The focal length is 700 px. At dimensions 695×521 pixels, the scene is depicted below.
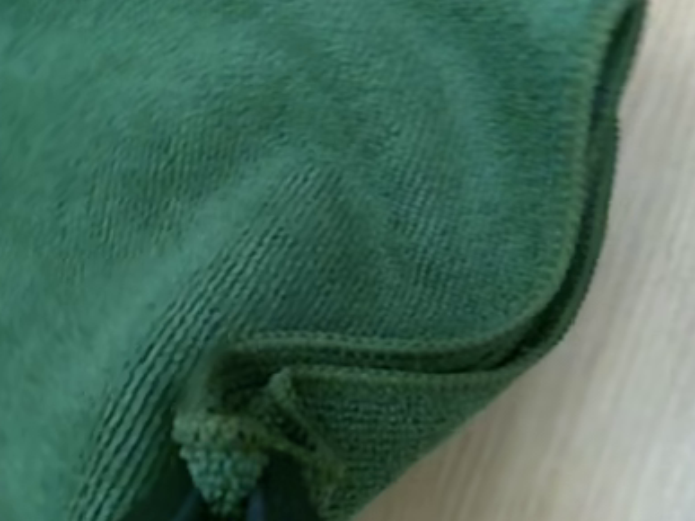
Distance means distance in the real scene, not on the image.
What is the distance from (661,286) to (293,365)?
0.300 ft

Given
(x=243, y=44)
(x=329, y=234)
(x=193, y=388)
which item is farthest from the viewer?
(x=243, y=44)

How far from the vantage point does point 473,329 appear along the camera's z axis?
14.1 cm

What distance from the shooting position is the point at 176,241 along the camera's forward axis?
15.4 cm

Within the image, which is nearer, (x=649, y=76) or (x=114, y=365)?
(x=114, y=365)

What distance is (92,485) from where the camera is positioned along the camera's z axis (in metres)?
0.12

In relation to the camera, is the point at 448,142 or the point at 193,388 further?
the point at 448,142

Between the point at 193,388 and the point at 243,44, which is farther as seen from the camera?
the point at 243,44

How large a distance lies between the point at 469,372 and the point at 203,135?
0.267ft

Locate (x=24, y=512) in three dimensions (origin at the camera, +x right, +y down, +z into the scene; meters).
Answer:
(-0.073, 0.057, 0.151)

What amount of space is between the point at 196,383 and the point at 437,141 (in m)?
0.07

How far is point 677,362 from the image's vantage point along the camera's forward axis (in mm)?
158

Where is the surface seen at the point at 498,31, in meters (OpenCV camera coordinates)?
(0.032, -0.049, 0.152)

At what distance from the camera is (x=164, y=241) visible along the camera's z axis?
0.16 m

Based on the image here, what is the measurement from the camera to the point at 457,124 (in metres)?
0.15

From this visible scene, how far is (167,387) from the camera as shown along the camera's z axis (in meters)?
0.12

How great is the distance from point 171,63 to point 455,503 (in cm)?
12.6

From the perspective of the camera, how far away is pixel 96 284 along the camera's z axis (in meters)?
0.17

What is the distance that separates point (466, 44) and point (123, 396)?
10.3 centimetres

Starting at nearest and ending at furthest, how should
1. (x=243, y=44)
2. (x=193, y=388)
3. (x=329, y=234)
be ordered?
1. (x=193, y=388)
2. (x=329, y=234)
3. (x=243, y=44)

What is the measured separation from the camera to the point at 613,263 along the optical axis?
0.17 meters

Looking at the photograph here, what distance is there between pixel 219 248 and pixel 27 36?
0.10 metres

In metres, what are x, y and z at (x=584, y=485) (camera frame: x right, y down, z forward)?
(0.053, 0.051, 0.156)
